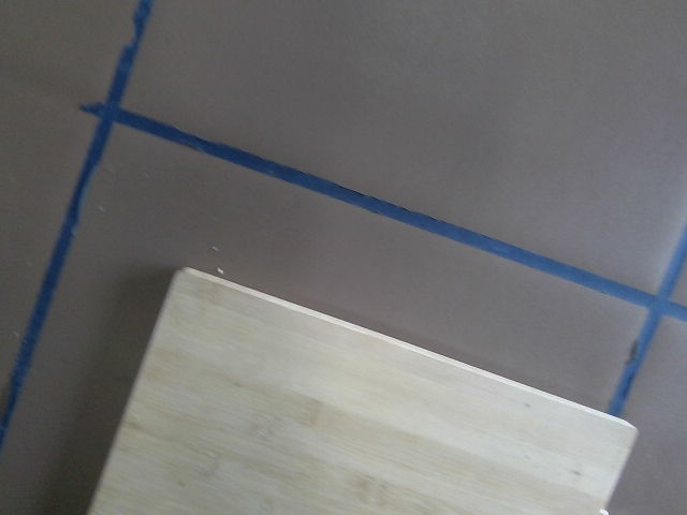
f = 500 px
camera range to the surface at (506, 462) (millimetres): 345
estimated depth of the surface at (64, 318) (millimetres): 340
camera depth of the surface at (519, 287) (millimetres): 353
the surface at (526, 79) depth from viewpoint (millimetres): 346
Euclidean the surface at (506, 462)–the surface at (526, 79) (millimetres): 267
